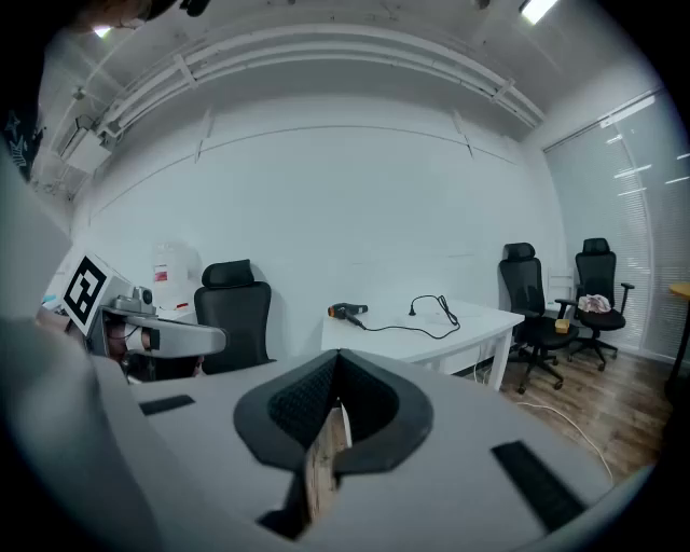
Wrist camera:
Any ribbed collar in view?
No
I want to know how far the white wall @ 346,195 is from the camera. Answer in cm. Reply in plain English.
The range from the camera to the white wall @ 346,195 is 102.5 cm.
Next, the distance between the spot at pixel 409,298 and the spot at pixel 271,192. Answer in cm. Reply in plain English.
A straight line from the spot at pixel 409,298 to the spot at pixel 271,192 would be 118.4 cm long.
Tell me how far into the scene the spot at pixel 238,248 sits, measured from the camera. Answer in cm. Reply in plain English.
The spot at pixel 238,248 lies at roughly 96.9 cm from the camera.
